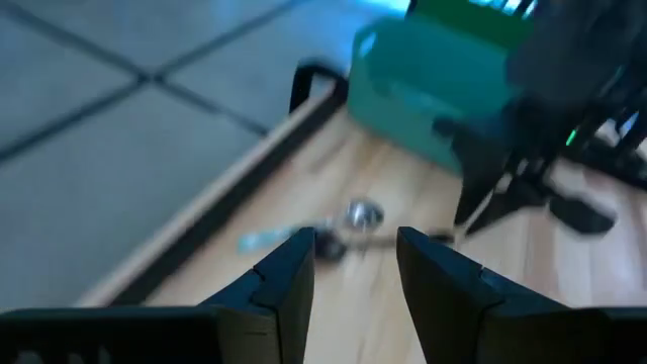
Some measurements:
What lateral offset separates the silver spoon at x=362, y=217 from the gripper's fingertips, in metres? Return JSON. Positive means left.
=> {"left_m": -0.032}
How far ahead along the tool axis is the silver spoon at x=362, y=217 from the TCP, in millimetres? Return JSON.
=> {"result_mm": 265}
